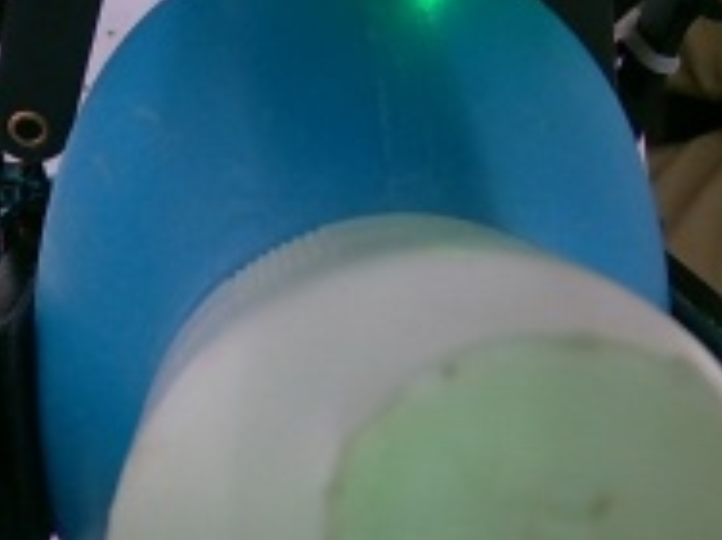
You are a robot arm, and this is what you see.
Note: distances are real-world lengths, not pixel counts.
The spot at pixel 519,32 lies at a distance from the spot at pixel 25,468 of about 58 mm.
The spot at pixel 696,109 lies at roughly 512 mm from the camera.
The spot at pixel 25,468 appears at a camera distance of 77 mm.
